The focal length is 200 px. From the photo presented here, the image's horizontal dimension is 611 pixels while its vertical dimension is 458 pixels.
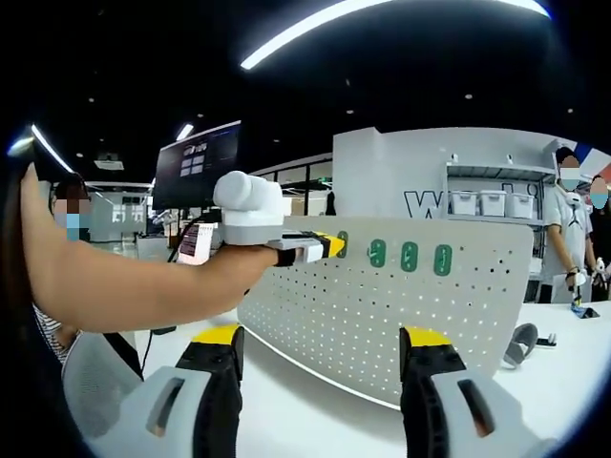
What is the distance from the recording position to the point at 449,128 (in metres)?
2.08

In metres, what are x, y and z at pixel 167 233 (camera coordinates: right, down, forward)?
(-3.534, -0.022, 3.810)

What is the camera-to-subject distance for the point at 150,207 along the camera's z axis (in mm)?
3820

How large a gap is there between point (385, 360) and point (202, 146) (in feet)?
3.20

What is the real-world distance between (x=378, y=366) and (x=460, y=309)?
0.18 m

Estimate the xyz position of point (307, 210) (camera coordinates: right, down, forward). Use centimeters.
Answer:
(-19.8, -50.6, 427.1)

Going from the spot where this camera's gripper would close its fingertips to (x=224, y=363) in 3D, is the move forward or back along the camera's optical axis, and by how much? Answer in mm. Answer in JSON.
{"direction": "back", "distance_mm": 61}

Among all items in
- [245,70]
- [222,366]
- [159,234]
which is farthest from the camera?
[159,234]

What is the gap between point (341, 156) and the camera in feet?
9.80

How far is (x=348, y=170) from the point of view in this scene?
9.569 feet

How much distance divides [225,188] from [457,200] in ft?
6.99

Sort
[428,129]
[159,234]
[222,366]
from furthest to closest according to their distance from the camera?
[159,234] > [428,129] > [222,366]

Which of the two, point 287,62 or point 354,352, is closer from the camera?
point 354,352

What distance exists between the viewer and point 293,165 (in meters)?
4.51

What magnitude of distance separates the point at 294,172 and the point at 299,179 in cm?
25.6

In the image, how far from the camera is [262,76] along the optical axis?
5.698 feet

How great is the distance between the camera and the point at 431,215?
238.0 centimetres

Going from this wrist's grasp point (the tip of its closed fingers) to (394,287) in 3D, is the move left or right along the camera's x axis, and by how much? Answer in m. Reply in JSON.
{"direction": "right", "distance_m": 0.109}

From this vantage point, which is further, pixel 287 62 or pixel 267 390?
pixel 287 62

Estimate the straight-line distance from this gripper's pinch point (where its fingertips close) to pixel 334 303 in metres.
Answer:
0.25

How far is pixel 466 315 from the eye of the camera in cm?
21.4

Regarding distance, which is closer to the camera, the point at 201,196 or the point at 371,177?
the point at 201,196

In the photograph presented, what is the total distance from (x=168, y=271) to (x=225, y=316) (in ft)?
1.98

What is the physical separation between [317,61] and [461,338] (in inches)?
93.63

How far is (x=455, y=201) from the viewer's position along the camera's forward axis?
5.482 feet

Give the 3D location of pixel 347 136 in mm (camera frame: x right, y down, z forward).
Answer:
(485, -1538, 2903)

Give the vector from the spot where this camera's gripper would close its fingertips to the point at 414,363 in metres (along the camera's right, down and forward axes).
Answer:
(0.029, -0.002, -0.064)
